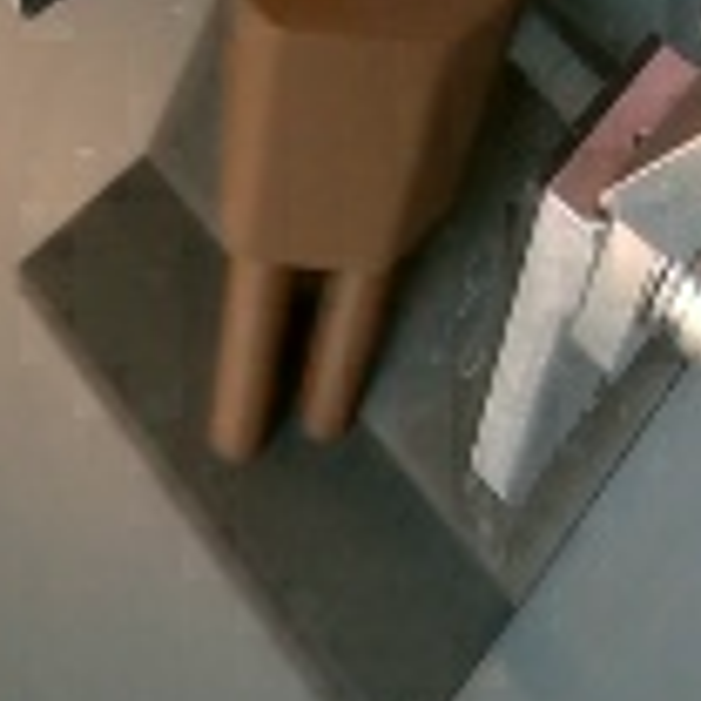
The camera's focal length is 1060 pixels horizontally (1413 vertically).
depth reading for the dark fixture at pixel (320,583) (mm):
221
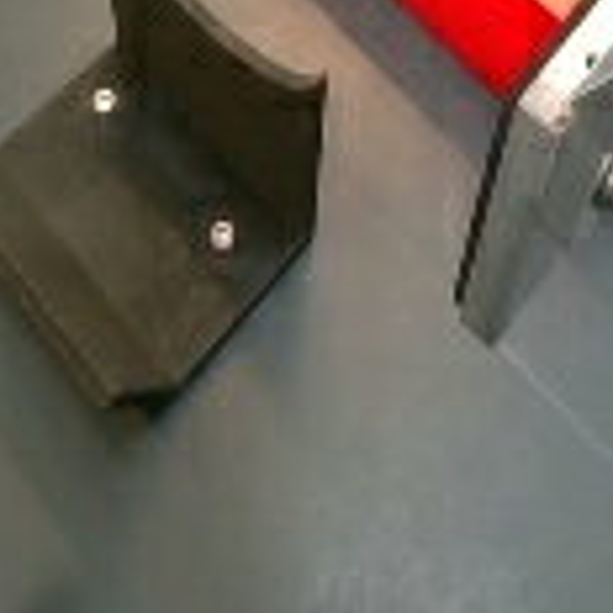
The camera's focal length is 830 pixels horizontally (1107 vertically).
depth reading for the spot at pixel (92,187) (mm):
341
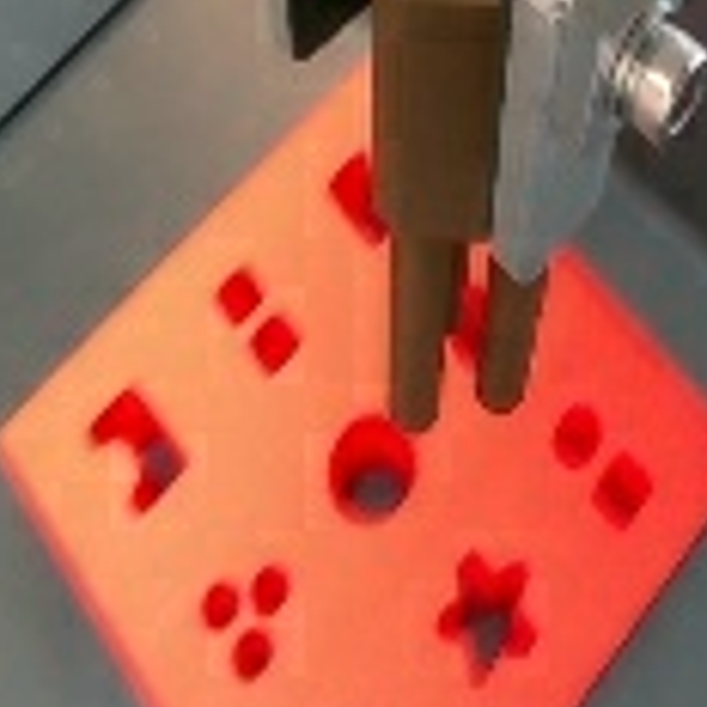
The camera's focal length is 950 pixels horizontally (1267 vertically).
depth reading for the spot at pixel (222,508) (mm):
402
